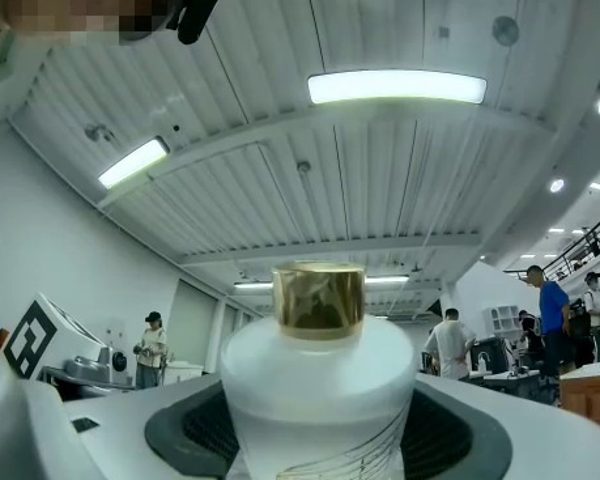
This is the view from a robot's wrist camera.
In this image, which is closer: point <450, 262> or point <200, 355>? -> point <450, 262>
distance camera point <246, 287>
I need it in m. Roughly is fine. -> 4.0 m
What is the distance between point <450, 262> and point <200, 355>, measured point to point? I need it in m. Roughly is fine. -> 6.0 m
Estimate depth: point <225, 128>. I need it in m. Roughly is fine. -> 1.7 m
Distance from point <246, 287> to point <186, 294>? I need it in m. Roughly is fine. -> 1.5 m
